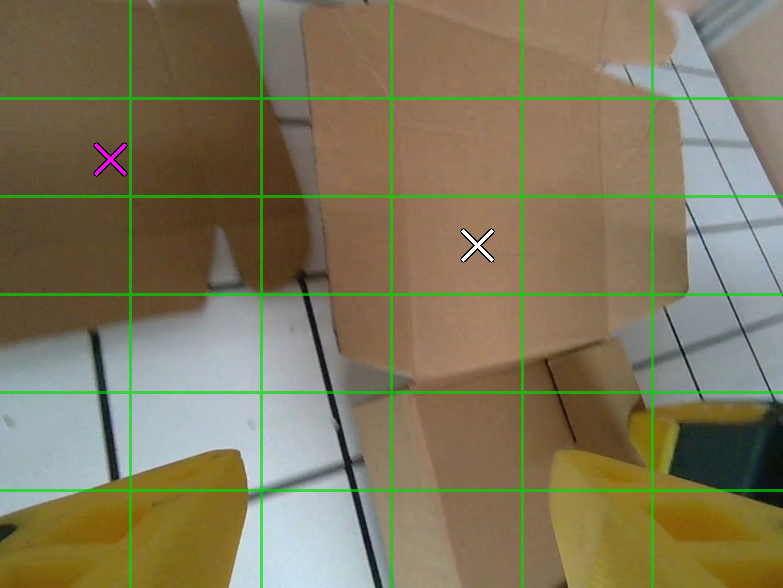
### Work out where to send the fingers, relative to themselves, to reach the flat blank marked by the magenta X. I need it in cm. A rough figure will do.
left 14; up 3; forward 17

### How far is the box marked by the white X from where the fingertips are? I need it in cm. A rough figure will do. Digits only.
14

